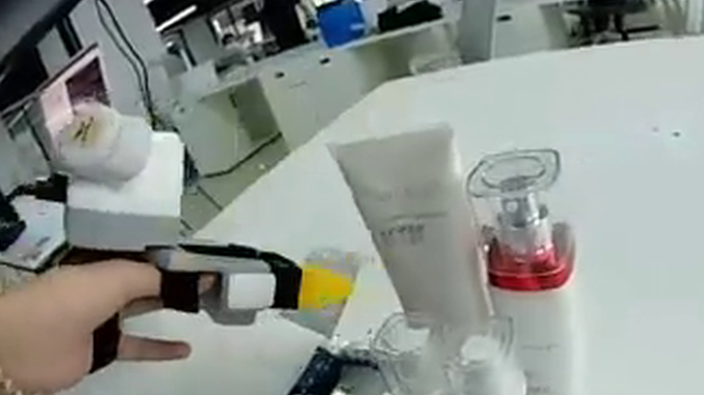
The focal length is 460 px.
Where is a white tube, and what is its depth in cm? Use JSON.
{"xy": [403, 176], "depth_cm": 20.4}
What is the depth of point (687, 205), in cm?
36.3
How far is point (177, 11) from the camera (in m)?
5.09
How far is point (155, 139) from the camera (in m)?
0.23
